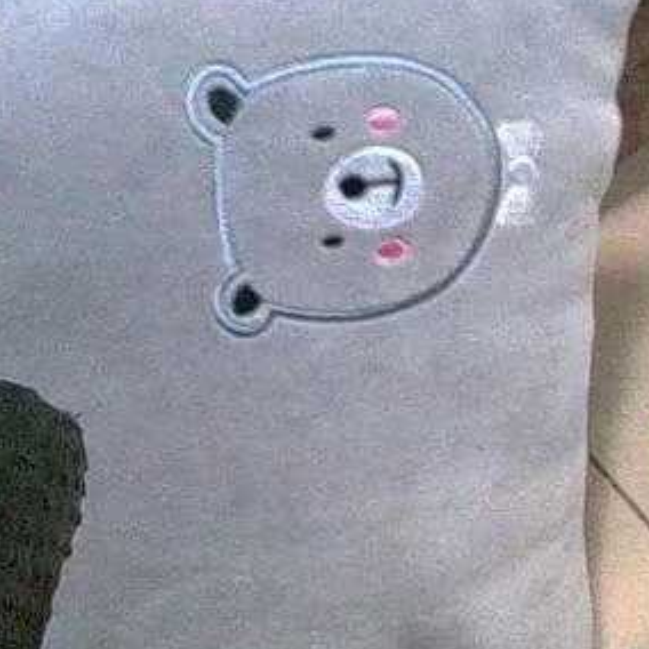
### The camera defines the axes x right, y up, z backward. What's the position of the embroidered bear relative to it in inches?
(0.5, 2.1, -9.1)

